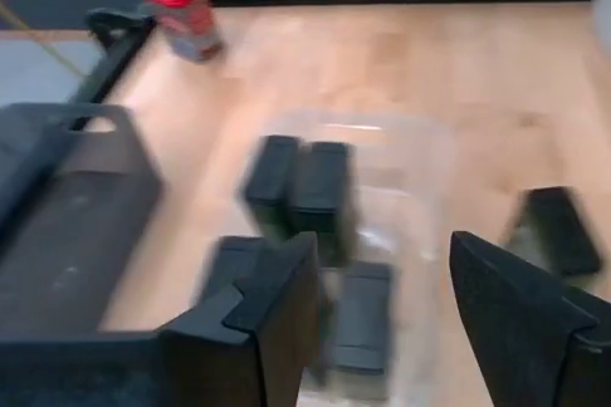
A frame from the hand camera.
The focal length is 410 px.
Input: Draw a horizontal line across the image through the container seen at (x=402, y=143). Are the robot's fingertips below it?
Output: yes
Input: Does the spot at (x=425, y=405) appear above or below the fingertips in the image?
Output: below
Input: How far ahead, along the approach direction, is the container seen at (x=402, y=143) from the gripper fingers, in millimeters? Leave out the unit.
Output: 283
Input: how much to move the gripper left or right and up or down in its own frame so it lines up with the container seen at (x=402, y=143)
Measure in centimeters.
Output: right: 4.6, down: 4.1
